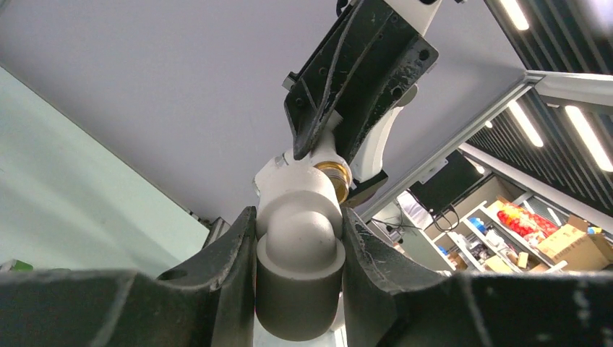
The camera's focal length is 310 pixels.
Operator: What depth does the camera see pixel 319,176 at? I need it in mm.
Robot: 131 millimetres
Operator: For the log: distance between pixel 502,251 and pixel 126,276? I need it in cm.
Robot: 510.9 centimetres
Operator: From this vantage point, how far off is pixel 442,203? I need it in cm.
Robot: 103.9 centimetres
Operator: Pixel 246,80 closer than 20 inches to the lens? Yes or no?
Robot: No
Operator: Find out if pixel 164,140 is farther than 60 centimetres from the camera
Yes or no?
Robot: Yes
